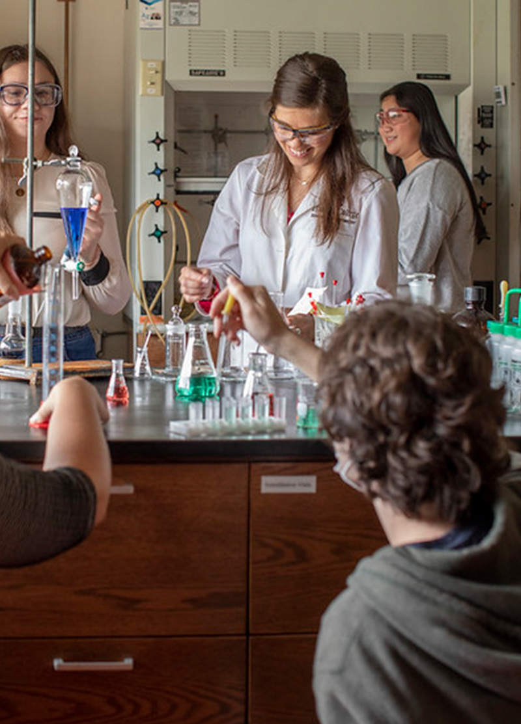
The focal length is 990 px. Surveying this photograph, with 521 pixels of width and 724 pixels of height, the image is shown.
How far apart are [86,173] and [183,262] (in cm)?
243

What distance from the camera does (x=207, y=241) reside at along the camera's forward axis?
2857 mm

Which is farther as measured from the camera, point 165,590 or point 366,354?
point 165,590

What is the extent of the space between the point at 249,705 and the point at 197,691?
0.30 feet

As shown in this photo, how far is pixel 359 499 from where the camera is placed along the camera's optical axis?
1.67 meters

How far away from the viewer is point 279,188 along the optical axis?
2.74 m

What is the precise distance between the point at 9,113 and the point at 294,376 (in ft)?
3.73

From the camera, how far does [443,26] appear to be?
4.15 metres

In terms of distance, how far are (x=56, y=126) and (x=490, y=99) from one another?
2.09 meters

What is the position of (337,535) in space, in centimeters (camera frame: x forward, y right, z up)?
(167, 13, -29)

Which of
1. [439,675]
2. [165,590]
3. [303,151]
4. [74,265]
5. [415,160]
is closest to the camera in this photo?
[439,675]

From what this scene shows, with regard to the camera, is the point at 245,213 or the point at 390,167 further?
the point at 390,167

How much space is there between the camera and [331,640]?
0.95m

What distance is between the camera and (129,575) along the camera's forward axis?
1.63 metres

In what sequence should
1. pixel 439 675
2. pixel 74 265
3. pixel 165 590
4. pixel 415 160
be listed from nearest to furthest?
pixel 439 675
pixel 165 590
pixel 74 265
pixel 415 160

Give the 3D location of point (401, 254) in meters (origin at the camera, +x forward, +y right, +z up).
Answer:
(3.58, 0.51, 0.39)

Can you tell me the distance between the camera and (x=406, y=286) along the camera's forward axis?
3.53 m

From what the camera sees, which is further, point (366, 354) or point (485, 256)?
point (485, 256)

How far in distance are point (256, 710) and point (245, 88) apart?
3.09 metres

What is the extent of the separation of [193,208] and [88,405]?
316cm

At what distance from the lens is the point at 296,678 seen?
1.65 m

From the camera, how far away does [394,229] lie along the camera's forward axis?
2680 mm

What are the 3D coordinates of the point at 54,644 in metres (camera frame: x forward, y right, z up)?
(1.62, -0.34, -0.46)
